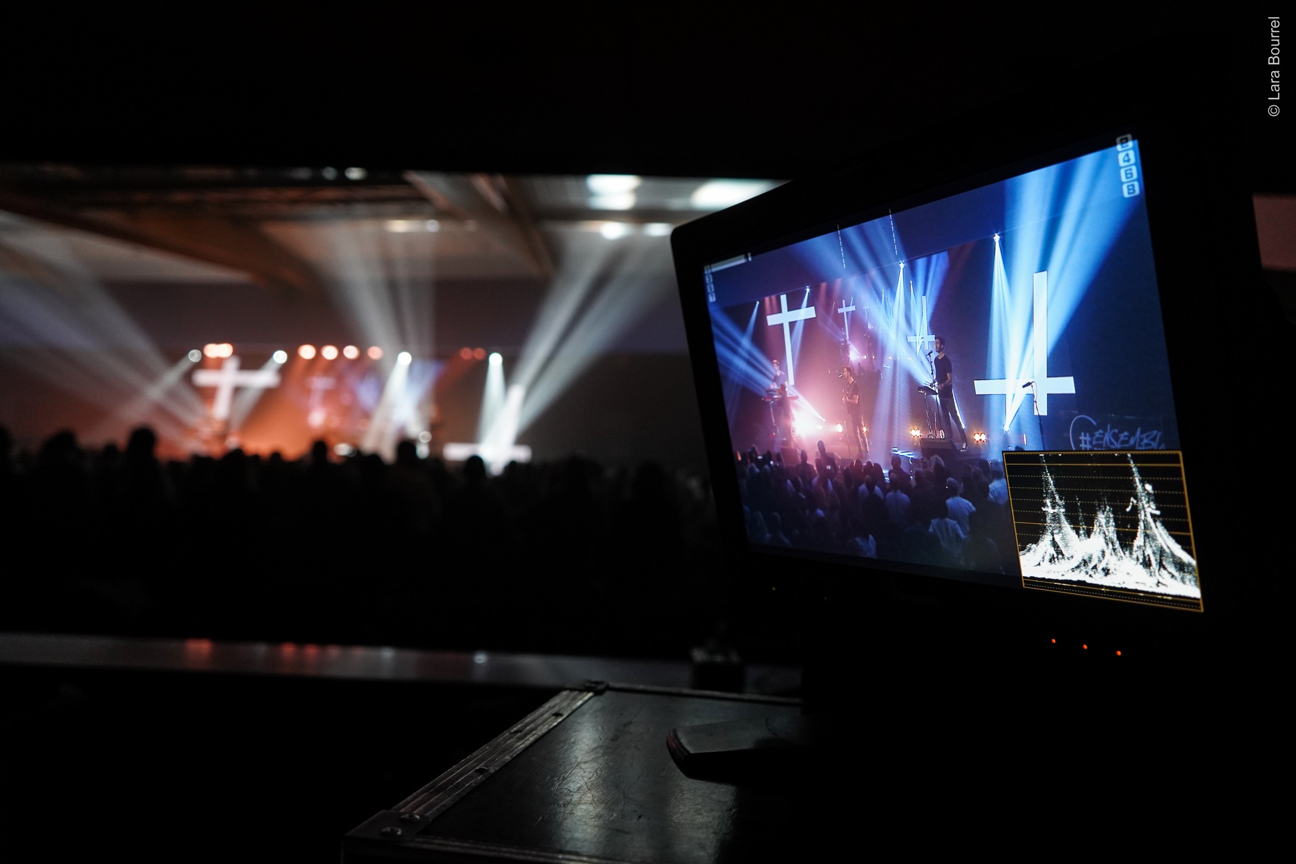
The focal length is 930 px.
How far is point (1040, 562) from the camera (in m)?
0.713
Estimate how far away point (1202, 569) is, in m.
0.609
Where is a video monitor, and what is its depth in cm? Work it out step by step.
Pixel: (966, 386)
Opposite edges: (713, 343), (1176, 421)
Size in the image = sqrt((1176 - 713)^2 + (421 - 343)^2) = 470 px
Physical size: about 38.0 cm
Depth = focal length * physical size / size in the image = 930 * 38.0 / 470 = 75.2 cm
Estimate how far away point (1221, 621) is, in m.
0.601
